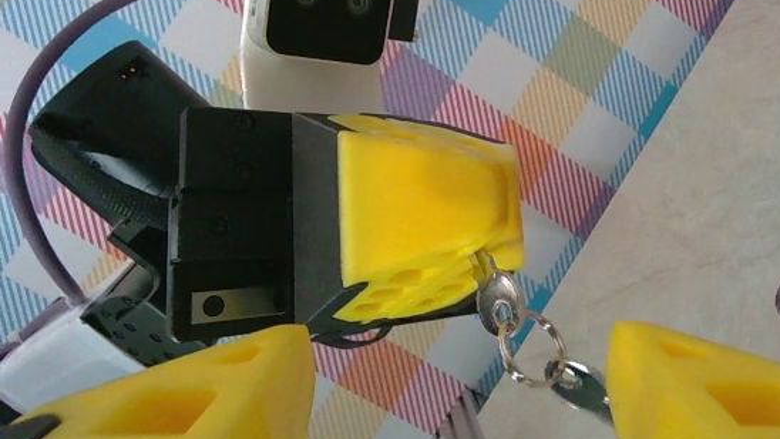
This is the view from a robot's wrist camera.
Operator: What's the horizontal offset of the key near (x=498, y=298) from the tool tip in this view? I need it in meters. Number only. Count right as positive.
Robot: 0.009
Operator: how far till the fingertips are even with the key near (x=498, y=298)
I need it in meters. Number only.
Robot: 0.024
